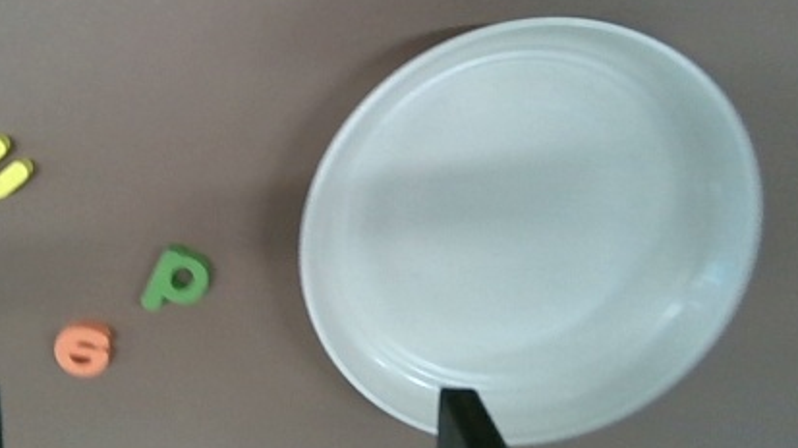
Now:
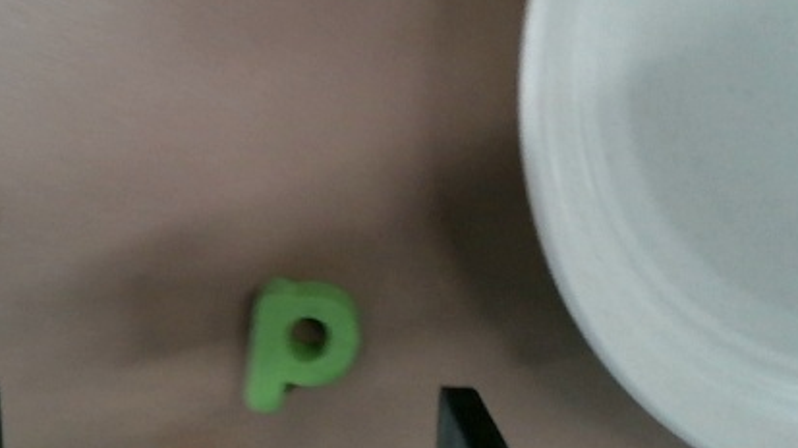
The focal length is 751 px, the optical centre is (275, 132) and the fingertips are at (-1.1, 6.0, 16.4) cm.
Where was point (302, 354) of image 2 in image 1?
[177, 285]
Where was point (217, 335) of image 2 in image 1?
[136, 264]
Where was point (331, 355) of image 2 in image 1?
[191, 290]
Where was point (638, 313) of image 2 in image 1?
[334, 306]
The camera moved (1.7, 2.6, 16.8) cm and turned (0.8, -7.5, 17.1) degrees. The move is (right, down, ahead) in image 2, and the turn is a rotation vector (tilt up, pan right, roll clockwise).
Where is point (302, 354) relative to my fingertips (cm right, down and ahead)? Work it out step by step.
Match in image 1: (177, 285)
Lens distortion: small
Without the rotation = (177, 285) rotated by (-0.8, 7.5, -17.1) degrees = (325, 303)
Shift in y = 303 − 354 = -51 px
Pixels from centre = 303 − 132 = 171 px
Depth = (focal length × move down − pixels from centre × move ahead) ÷ shift = (751 × 2.6 − 171 × 16.8) ÷ (-51) = (1952.6 − 2872.8) ÷ (-51) = -920.2 ÷ (-51) = 18.0 cm
Right of the camera = (x − centre x) × depth ÷ focal length = (302 − 275) × 18.0 ÷ 751 = 0.6 cm
Down from the camera = (y − centre y) × depth ÷ focal length = (354 − 132) × 18.0 ÷ 751 = 5.3 cm
Offset = (right, down, depth) − fingertips = (0.6, 5.3, 18.0) − (-1.1, 6.0, 16.4) = (1.7, -0.7, 1.6) cm
Would the fingertips close on that exact spot? no
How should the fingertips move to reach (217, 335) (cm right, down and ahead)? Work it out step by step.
Match in image 1: (136, 264)
Lens distortion: small
Without the rotation = (136, 264) rotated by (-0.8, 7.5, -17.1) degrees = (280, 293)
Shift in x = 280 − 217 = 63 px
Pixels from centre = 280 − 275 = 5 px
Depth = (focal length × move right − pixels from centre × move ahead) ÷ shift = (751 × 1.7 − 5 × 16.8) ÷ 63 = (1276.7 − 84) ÷ 63 = 1192.7 ÷ 63 = 18.9 cm
Right of the camera = (x − centre x) × depth ÷ focal length = (217 − 275) × 18.9 ÷ 751 = -1.5 cm
Down from the camera = (y − centre y) × depth ÷ focal length = (335 − 132) × 18.9 ÷ 751 = 5.1 cm
Offset = (right, down, depth) − fingertips = (-1.5, 5.1, 18.9) − (-1.1, 6.0, 16.4) = (-0.4, -0.9, 2.5) cm
Would the fingertips close on that exact spot? no
